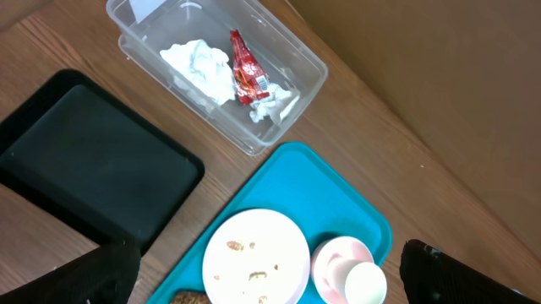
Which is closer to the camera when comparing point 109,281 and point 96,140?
point 109,281

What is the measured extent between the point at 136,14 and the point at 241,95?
209 mm

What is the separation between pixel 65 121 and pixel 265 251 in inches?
15.30

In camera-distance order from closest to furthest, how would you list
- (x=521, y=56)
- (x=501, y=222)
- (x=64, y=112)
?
(x=521, y=56) < (x=64, y=112) < (x=501, y=222)

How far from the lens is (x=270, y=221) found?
1.588 ft

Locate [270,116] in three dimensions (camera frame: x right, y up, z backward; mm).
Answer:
(-1, 64, -490)

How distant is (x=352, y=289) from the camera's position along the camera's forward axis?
430 mm

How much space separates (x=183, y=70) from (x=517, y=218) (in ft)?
2.526

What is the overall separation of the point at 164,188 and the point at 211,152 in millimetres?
100

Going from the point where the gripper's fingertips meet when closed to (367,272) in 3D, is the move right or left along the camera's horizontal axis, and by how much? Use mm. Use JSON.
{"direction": "right", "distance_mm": 155}

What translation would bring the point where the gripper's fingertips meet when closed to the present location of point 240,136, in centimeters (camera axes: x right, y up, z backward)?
(-5.0, 6.1, -35.9)

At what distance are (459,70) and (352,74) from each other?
0.211 meters

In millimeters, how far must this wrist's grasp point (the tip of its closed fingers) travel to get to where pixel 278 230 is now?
406

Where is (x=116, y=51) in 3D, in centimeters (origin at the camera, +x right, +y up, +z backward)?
(-26.9, 17.6, -47.2)

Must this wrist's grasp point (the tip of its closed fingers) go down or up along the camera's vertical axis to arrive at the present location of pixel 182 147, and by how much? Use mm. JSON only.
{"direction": "up", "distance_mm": 44}

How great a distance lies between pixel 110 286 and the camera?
80 millimetres

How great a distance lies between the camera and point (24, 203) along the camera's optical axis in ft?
1.316

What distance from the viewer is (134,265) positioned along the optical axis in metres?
0.093

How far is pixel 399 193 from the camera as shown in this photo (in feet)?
1.934

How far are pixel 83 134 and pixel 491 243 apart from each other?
2.885ft

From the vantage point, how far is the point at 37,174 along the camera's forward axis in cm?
41.0

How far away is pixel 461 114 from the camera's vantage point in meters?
0.499

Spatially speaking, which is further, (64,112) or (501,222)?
(501,222)

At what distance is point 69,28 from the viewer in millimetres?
455

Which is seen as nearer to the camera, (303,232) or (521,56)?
(521,56)

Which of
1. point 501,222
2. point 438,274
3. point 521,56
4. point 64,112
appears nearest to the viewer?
point 438,274

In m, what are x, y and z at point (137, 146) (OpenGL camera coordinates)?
(-0.223, 0.011, -0.456)
